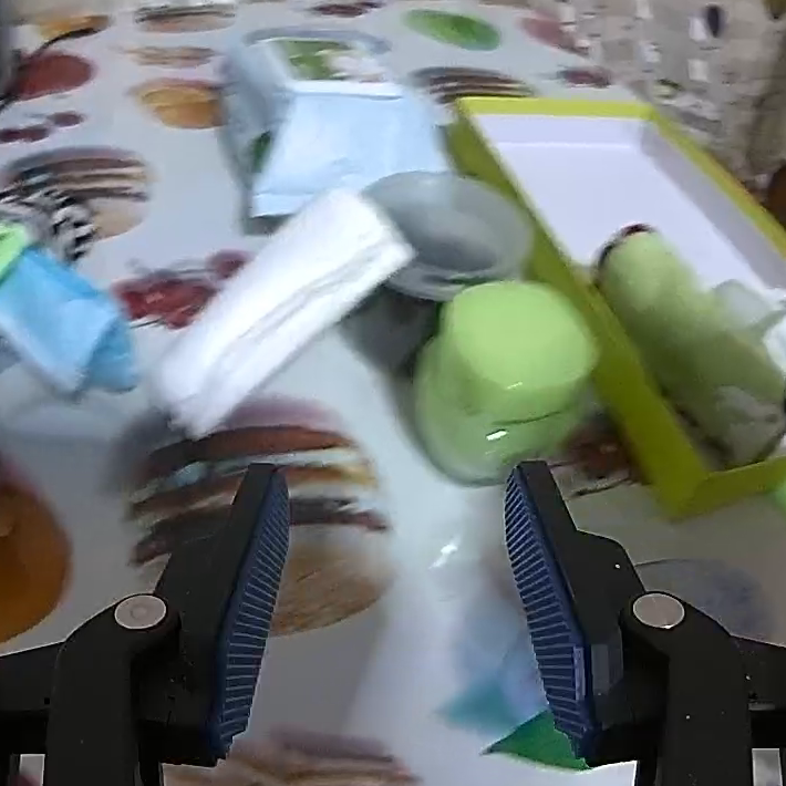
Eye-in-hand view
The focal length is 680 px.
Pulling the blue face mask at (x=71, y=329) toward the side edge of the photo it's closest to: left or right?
left

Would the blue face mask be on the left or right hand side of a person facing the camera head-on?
right

